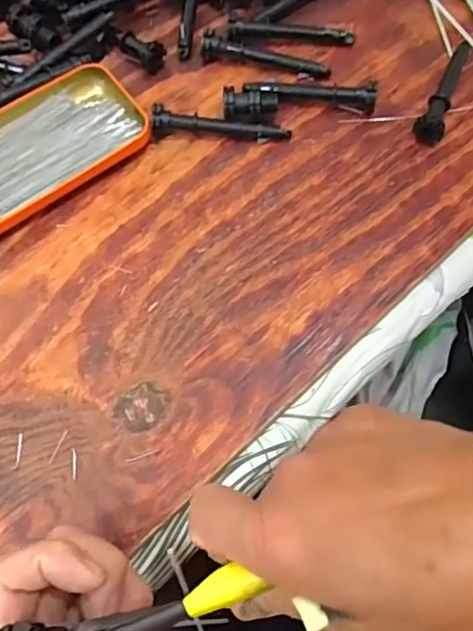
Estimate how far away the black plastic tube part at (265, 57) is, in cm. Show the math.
Endpoints: (200, 48), (330, 68)
Real size ≈ 9.4 cm
Size in the image = √((330 - 200)² + (68 - 48)²) = 132 px
Focal length ≈ 580 px
Depth = focal length × real size / size in the image = 580 × 9.4 / 132 = 41.3 cm
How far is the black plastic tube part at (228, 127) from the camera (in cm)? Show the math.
Endpoints: (151, 124), (291, 131)
Real size ≈ 9.5 cm
Size in the image = √((291 - 151)² + (131 - 124)²) = 140 px
Depth = focal length × real size / size in the image = 580 × 9.5 / 140 = 39.4 cm
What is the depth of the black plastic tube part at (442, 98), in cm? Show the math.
Endpoints: (471, 47), (420, 142)
Real size ≈ 7.7 cm
Size in the image = √((471 - 420)² + (142 - 47)²) = 108 px
Depth = focal length × real size / size in the image = 580 × 7.7 / 108 = 41.4 cm
